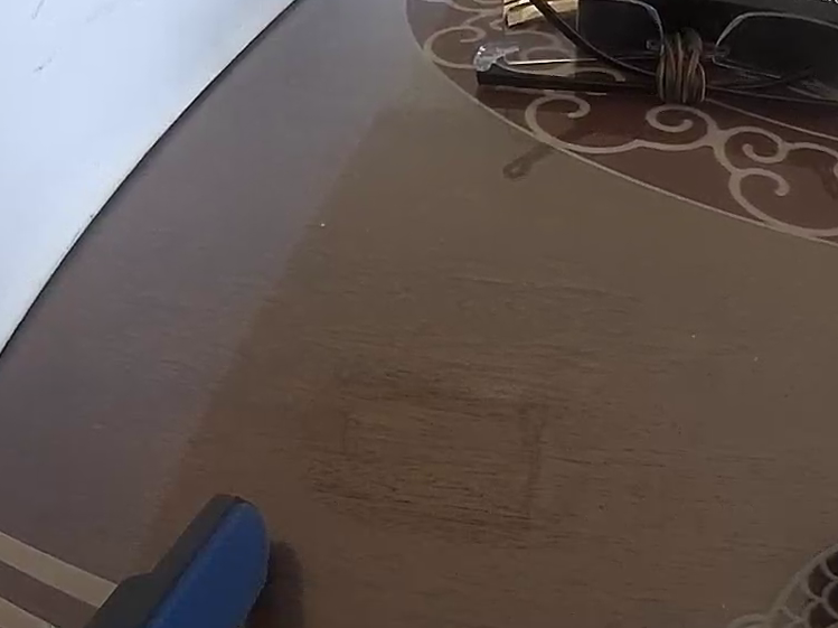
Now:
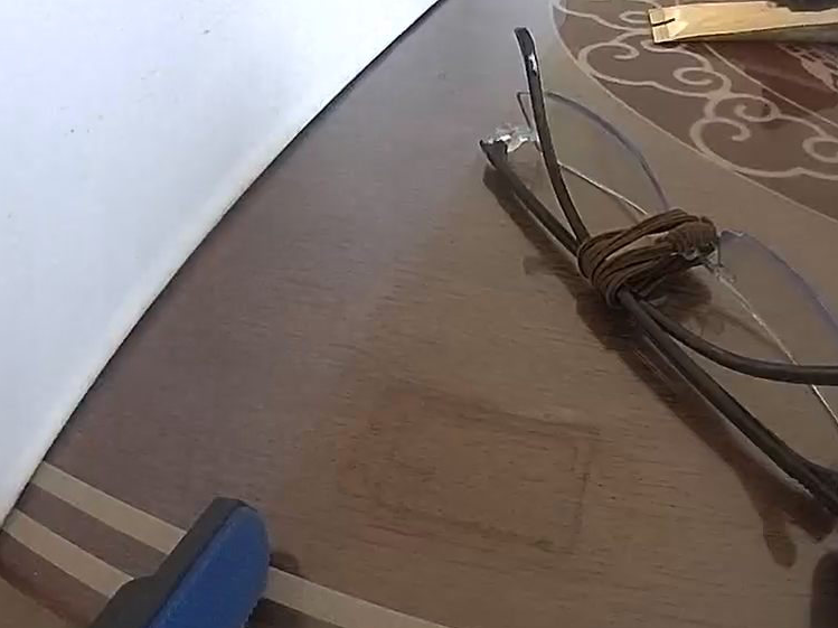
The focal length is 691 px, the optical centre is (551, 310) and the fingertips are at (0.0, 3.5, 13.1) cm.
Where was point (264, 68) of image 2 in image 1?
[115, 88]
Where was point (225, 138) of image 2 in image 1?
[81, 160]
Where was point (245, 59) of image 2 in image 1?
[98, 79]
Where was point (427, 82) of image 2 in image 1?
[279, 84]
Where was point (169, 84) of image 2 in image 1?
[28, 106]
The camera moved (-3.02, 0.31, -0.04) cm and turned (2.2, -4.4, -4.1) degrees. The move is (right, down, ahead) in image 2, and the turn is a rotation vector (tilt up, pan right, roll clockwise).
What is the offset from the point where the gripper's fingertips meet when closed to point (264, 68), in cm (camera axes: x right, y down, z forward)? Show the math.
Match in image 1: (115, 88)
Lens distortion: too large to triangulate
Depth: about 17.7 cm
Right of the camera: about -8.2 cm
Down from the camera: about -6.9 cm
Offset = (right, down, depth) - fingertips = (-8.2, -6.9, 17.7) - (0.0, 3.5, 13.1) = (-8.2, -10.4, 4.6) cm
Between the fingers? no
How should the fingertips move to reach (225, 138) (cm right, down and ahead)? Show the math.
Match in image 1: (81, 160)
Lens distortion: too large to triangulate
Depth: about 16.9 cm
Right of the camera: about -8.9 cm
Down from the camera: about -4.7 cm
Offset = (right, down, depth) - fingertips = (-8.9, -4.7, 16.9) - (0.0, 3.5, 13.1) = (-8.9, -8.2, 3.8) cm
Between the fingers? no
